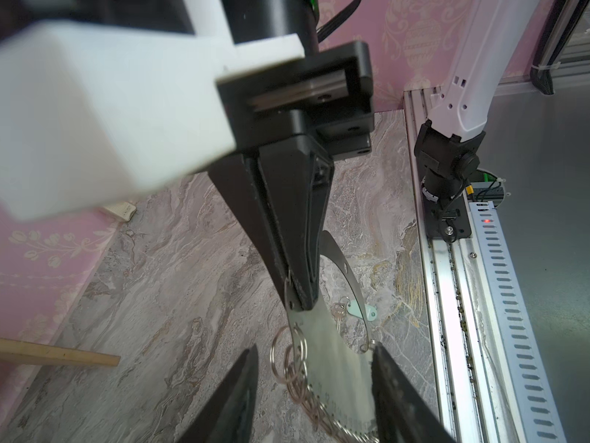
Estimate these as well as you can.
[request] Depth-wise, how much farther is the surface at x=382, y=272 than the surface at x=311, y=292? [cm] Leave out the unit.
[reply] 29.4
[request] Depth-wise, how much farther is the surface at x=225, y=354 than the surface at x=266, y=143? [cm] Leave out the unit.
[reply] 33.0
[request] Depth-wise, how much farther is the surface at x=542, y=55 than the surface at x=478, y=270? [cm] Leave out the unit.
[reply] 11.4
[request] dist the surface at x=478, y=270 to the surface at x=311, y=292? [cm] Leave out the unit.
[reply] 38.1
[request] What is the depth value of the surface at x=119, y=83? [cm] Leave out the unit.
[reply] 4.5
[request] The surface at x=542, y=55 from the surface at x=382, y=272, distance? [cm] Leave out the unit.
[reply] 57.2
